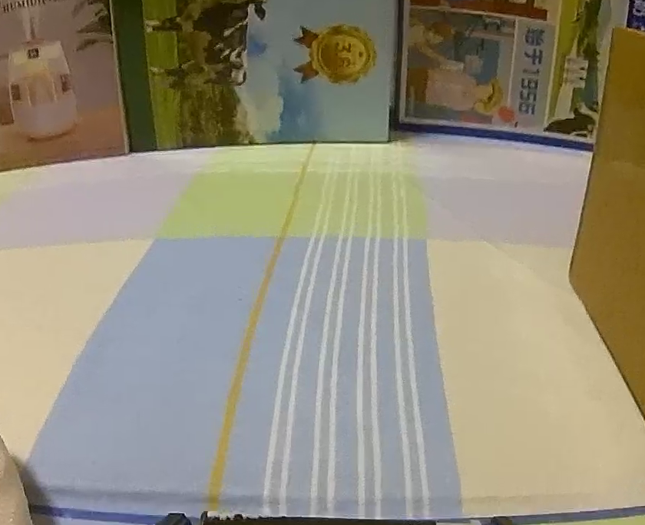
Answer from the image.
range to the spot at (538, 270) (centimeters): 28.1
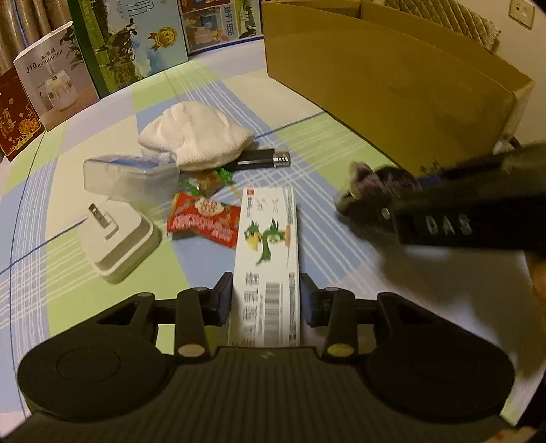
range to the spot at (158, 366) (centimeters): 5.1
